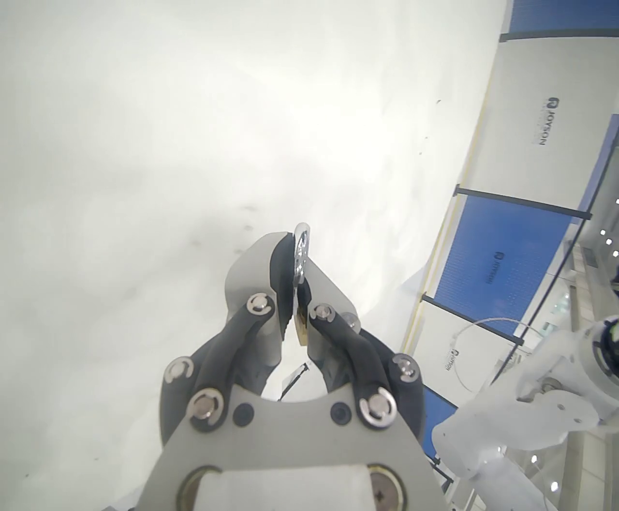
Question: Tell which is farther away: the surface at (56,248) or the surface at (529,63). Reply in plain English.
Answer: Between the surface at (56,248) and the surface at (529,63), the object deeper in the scene is the surface at (529,63).

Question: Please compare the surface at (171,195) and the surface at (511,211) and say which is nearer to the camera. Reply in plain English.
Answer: Between the surface at (511,211) and the surface at (171,195), the nearer to the camera turns out to be the surface at (171,195).

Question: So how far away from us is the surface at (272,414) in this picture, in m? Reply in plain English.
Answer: The distance from the camera to the surface at (272,414) is 0.064 m.

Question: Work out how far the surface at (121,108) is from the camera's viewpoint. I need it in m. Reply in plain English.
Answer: Measured from the camera, the surface at (121,108) is 0.091 m away.

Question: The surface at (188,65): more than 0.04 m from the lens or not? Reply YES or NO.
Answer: YES

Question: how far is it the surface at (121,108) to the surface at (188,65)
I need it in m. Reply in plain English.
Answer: The actual distance between the surface at (121,108) and the surface at (188,65) is close to 0.036 m.

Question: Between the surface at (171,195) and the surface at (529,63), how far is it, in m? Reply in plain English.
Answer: The distance separating the surface at (529,63) and the surface at (171,195) is roughly 3.179 m.

